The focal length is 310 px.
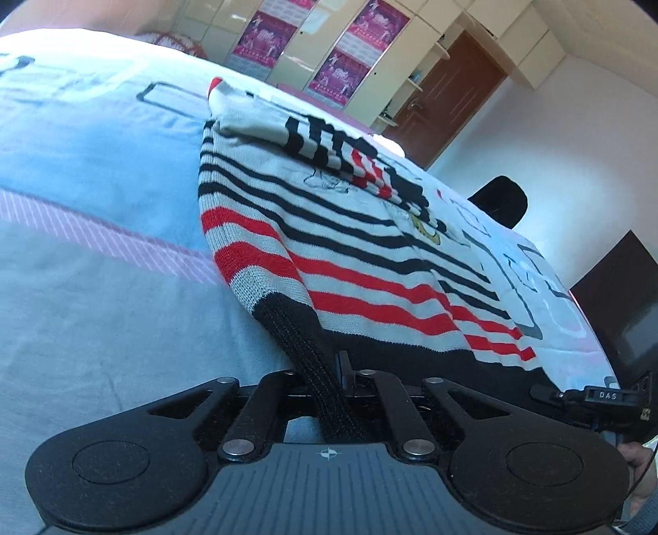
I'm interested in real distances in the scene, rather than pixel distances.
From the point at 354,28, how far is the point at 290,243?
2.829 meters

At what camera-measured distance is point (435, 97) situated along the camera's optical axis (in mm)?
3021

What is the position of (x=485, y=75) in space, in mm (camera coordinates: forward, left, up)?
(2754, -1933, 2517)

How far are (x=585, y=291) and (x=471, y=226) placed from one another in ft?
6.056

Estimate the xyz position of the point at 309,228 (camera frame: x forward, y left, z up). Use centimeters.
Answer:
(26.4, 1.5, 4.7)

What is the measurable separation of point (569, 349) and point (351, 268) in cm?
61.8

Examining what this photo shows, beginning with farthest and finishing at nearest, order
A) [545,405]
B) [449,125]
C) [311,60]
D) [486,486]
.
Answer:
[449,125]
[311,60]
[545,405]
[486,486]

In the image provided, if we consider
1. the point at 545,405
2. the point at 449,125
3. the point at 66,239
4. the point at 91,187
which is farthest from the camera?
the point at 449,125

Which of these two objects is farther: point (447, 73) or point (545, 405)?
point (447, 73)

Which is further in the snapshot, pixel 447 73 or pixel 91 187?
pixel 447 73

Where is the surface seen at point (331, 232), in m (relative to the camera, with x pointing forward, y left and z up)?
(0.279, -0.004, 0.046)

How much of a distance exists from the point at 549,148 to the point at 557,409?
3.191 meters

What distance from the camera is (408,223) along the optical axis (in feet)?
1.312

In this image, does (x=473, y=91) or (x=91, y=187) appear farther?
(x=473, y=91)

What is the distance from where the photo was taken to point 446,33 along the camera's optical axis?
2.298 m

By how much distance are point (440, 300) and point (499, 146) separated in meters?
3.528

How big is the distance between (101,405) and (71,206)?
12.7 cm

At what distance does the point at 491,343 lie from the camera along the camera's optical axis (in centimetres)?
31.4

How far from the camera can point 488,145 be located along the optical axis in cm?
300.5

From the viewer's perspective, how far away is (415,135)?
3.418m

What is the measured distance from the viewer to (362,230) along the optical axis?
317 millimetres

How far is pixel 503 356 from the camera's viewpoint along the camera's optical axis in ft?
1.010

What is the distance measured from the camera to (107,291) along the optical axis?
126mm
